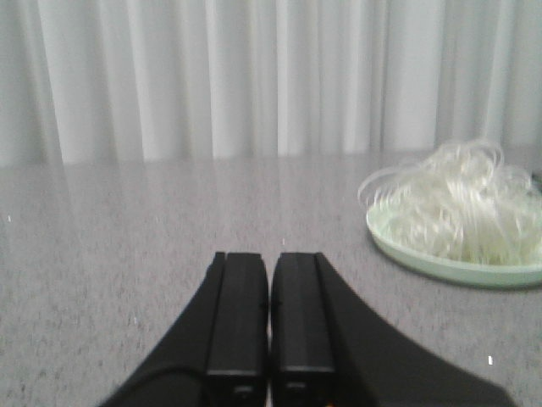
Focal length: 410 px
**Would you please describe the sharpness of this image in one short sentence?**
The image looks rather soft and slightly blurry.

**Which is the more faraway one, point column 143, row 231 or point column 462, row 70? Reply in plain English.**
Point column 462, row 70 is farther.

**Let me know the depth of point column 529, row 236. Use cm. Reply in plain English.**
33.7 cm.

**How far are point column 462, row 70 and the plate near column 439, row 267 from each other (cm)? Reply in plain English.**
Close to 58.1 cm.

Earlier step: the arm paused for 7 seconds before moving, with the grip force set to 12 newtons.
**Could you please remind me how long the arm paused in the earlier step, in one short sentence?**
The arm paused for 7 seconds.

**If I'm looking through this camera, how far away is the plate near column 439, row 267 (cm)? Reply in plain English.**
Roughly 33.0 cm from the viewpoint.

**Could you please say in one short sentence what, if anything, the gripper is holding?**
The gripper does not appear to be holding anything.

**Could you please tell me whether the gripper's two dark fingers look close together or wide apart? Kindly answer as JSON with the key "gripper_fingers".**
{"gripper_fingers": "close together"}

